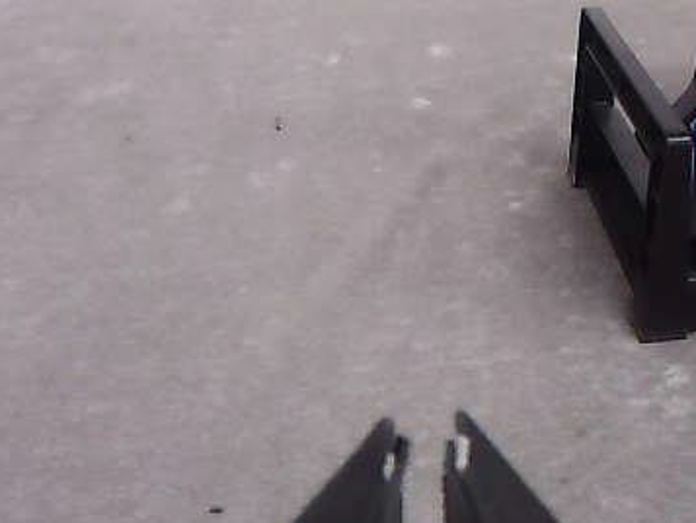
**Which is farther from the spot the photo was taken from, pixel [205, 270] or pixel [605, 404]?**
pixel [205, 270]

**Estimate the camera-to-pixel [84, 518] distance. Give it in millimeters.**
approx. 267 millimetres

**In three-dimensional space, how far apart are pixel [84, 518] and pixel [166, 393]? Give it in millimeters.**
approx. 52 millimetres

